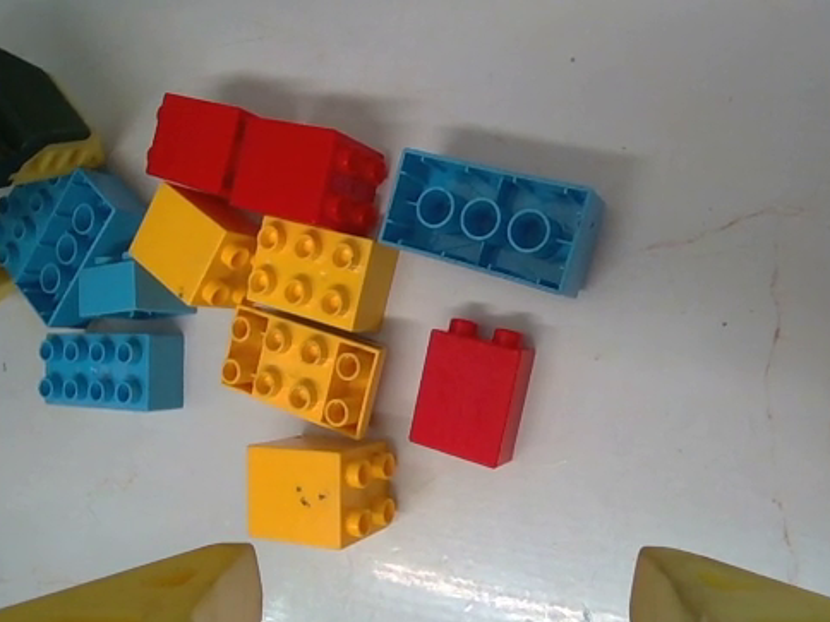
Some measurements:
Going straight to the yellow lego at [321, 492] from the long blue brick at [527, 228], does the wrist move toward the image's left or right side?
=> Left
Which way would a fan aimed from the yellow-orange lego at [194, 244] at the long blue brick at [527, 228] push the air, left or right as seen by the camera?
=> Right
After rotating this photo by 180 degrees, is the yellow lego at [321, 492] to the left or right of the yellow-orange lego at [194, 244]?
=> Left
